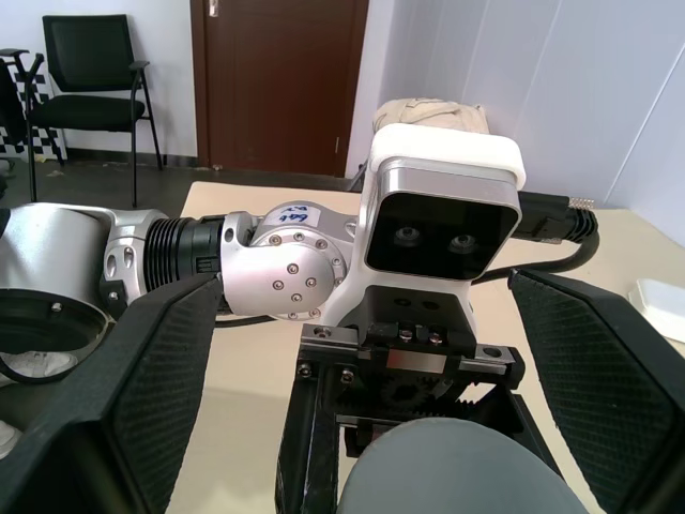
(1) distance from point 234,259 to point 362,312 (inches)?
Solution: 3.7 inches
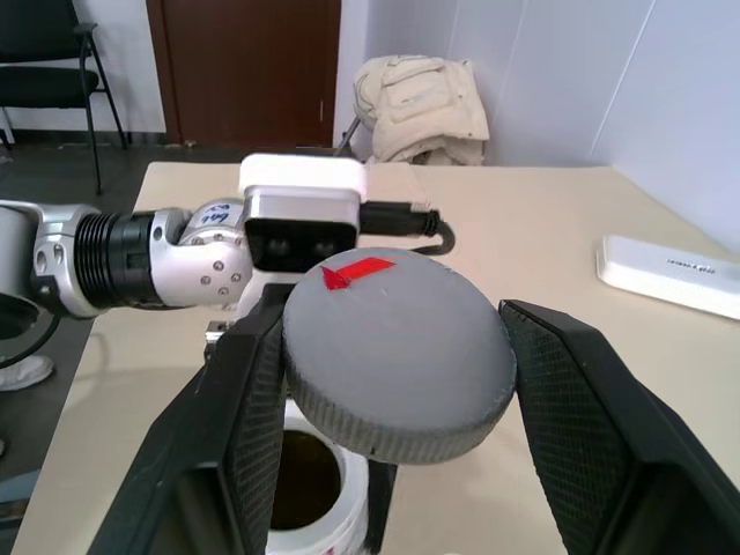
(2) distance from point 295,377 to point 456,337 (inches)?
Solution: 1.4 inches
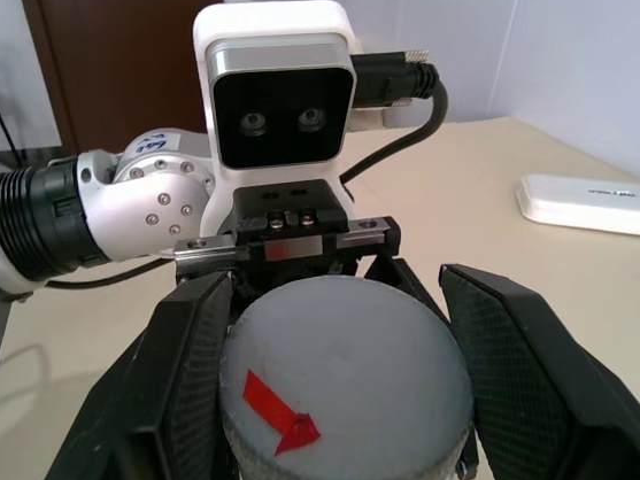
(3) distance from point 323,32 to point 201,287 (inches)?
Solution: 3.5 inches
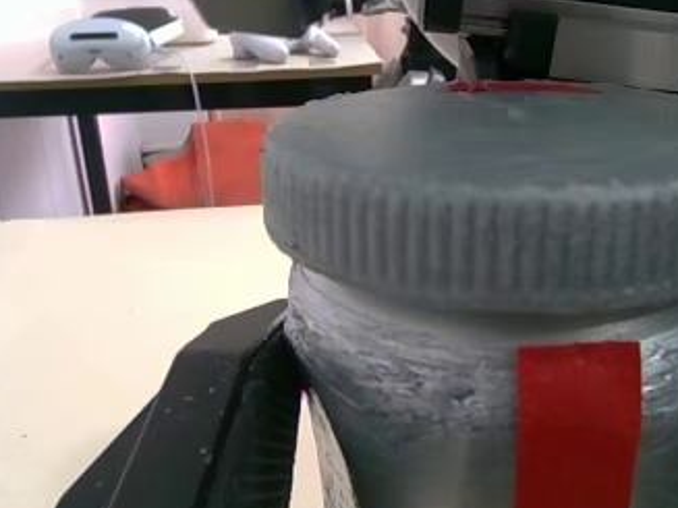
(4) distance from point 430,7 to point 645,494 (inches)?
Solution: 2.7 inches
